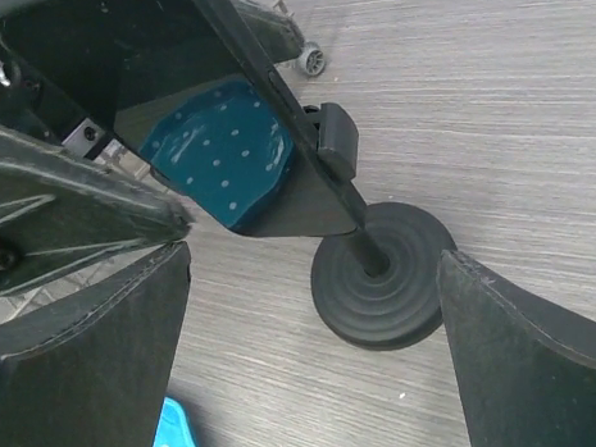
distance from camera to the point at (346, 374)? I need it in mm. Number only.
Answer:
353
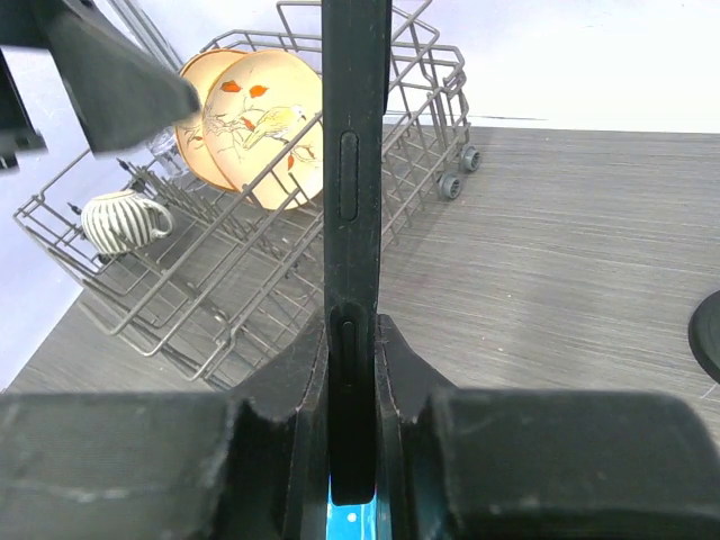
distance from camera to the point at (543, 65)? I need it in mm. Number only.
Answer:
567
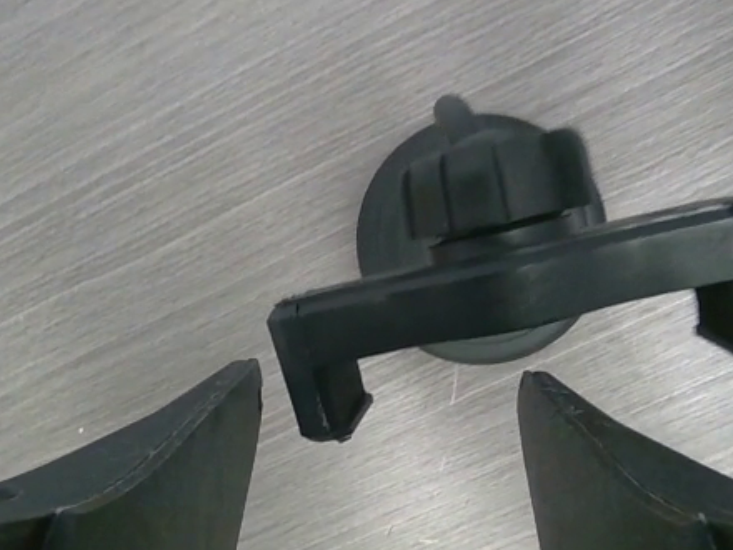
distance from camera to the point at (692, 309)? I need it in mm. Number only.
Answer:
285
